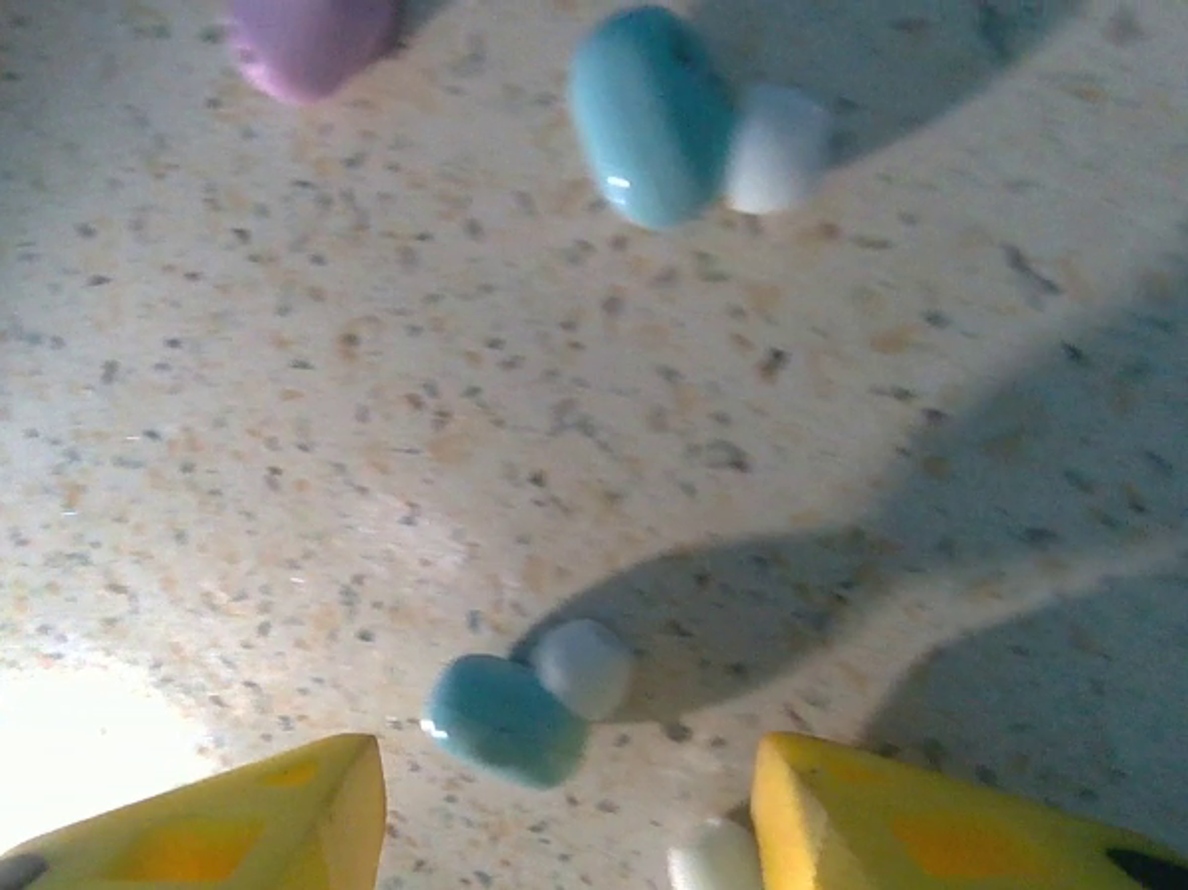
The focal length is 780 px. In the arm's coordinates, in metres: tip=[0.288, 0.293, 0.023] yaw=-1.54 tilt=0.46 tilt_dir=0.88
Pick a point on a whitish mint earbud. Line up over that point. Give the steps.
Whitish mint earbud: at (718, 871)
Spot straight below the gripper: (574, 762)
Offset right in the picture ≈ 0.016 m
Offset up in the picture ≈ -0.019 m
Picture right, in the arm's axes = (cos(yaw), sin(yaw)) = (cos(-1.54), sin(-1.54)) = (0.031, -1.000)
Picture up, in the arm's axes = (-sin(yaw), cos(yaw)) = (1.000, 0.031)
Move = offset right × picture right + offset up × picture up = 0.016 × (0.031, -1.000) + (-0.019) × (1.000, 0.031) = (-0.019, -0.017) m
New position = tip + move = (0.288, 0.293) + (-0.019, -0.017) = (0.269, 0.276) m
Distance to move = √((-0.019)² + (-0.017)²) = 0.025 m
Lined up before moving (within 0.02 m)? 0.025 ≥ 0.02, so no
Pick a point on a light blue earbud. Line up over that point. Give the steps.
Light blue earbud: at (509, 720)
Spot straight below the gripper: (574, 762)
Offset right in the picture ≈ -0.008 m
Offset up in the picture ≈ 0.005 m
Picture right, in the arm's axes = (cos(yaw), sin(yaw)) = (cos(-1.54), sin(-1.54)) = (0.031, -1.000)
Picture up, in the arm's axes = (-sin(yaw), cos(yaw)) = (1.000, 0.031)
Move = offset right × picture right + offset up × picture up = -0.008 × (0.031, -1.000) + 0.005 × (1.000, 0.031) = (0.005, 0.008) m
New position = tip + move = (0.288, 0.293) + (0.005, 0.008) = (0.293, 0.301) m
Distance to move = √(0.005² + 0.008²) = 0.009 m
Lined up before moving (within 0.02 m)? 0.009 < 0.02, so yes
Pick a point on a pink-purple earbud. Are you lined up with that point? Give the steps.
Pink-purple earbud: at (310, 36)
Spot straight below the gripper: (574, 762)
Offset right in the picture ≈ -0.029 m
Offset up in the picture ≈ 0.086 m
Picture right, in the arm's axes = (cos(yaw), sin(yaw)) = (cos(-1.54), sin(-1.54)) = (0.031, -1.000)
Picture up, in the arm's axes = (-sin(yaw), cos(yaw)) = (1.000, 0.031)
Move = offset right × picture right + offset up × picture up = -0.029 × (0.031, -1.000) + 0.086 × (1.000, 0.031) = (0.085, 0.032) m
New position = tip + move = (0.288, 0.293) + (0.085, 0.032) = (0.373, 0.325) m
Distance to move = √(0.085² + 0.032²) = 0.091 m
Lined up (within 0.02 m)? 0.091 ≥ 0.02, so no
